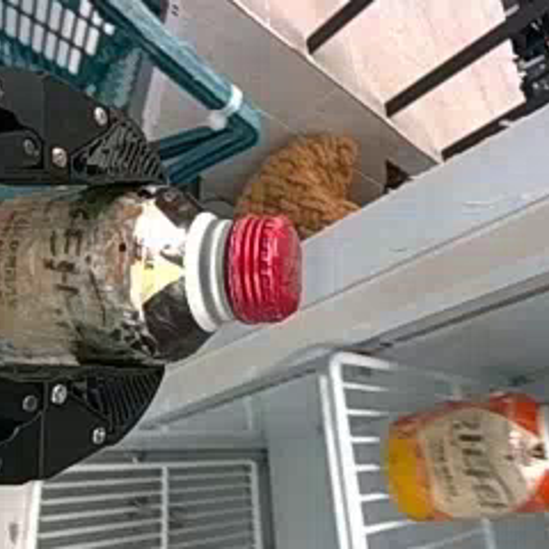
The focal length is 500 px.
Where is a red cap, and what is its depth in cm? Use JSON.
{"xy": [264, 241], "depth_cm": 13.2}
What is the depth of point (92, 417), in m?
0.128
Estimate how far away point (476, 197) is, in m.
0.222
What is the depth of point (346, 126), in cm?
125.4
